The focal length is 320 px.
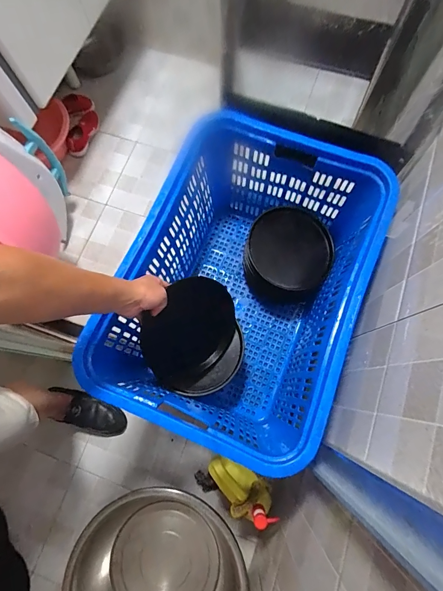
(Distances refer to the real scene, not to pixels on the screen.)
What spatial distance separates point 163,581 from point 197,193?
1078 millimetres

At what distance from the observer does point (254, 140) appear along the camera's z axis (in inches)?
28.75

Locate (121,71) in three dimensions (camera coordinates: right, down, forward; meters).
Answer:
(-0.399, -0.893, 1.290)

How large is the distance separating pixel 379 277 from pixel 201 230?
48.7 centimetres

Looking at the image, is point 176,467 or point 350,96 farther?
point 350,96

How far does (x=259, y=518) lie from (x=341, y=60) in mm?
1713

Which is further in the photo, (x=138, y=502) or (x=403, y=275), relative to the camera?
(x=138, y=502)

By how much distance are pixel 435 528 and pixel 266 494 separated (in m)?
0.572

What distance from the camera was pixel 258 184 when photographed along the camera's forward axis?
86.2cm

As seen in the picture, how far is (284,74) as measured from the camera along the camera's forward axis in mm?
1325

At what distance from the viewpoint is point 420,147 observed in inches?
24.40

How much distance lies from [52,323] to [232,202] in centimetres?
69.3

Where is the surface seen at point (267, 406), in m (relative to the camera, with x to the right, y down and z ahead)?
(0.123, 0.301, 0.875)

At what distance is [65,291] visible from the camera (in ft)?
1.377

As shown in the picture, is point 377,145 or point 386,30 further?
point 386,30

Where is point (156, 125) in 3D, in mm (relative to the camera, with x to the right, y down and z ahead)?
(-266, -695, 1322)

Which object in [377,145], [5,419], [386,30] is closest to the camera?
[5,419]

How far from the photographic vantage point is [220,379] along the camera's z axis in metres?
0.784

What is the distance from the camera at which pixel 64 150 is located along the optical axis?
1.228 metres

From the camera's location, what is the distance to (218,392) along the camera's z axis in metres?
0.880

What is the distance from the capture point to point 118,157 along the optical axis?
1.244 m

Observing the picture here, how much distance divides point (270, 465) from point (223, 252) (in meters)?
0.619

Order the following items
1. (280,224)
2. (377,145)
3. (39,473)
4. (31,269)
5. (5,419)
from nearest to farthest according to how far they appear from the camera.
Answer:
(31,269)
(5,419)
(377,145)
(280,224)
(39,473)
